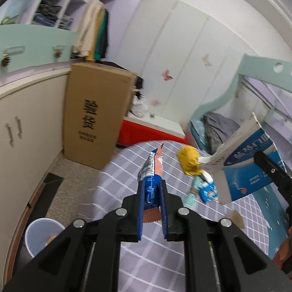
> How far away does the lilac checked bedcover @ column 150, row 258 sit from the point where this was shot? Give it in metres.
Roughly 0.168 metres from the viewpoint.
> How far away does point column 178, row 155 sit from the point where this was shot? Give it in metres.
Roughly 0.444 metres from the viewpoint.
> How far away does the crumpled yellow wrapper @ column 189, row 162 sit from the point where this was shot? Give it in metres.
Roughly 0.381 metres from the viewpoint.
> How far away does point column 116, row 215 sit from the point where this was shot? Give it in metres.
Roughly 0.070 metres from the viewpoint.
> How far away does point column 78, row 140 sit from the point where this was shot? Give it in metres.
Roughly 1.024 metres from the viewpoint.
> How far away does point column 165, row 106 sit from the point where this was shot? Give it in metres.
Roughly 1.597 metres from the viewpoint.
